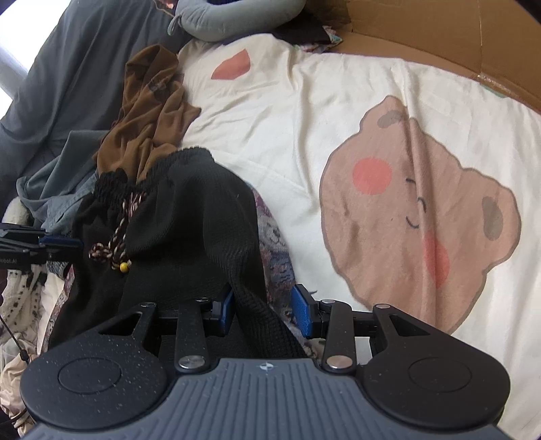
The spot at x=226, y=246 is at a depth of 140 millimetres.
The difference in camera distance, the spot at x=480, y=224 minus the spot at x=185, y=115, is -242 millimetres.
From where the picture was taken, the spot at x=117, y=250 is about 253 millimetres away.
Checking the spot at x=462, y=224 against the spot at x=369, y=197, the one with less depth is the spot at x=462, y=224.
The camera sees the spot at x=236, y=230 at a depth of 144 millimetres.
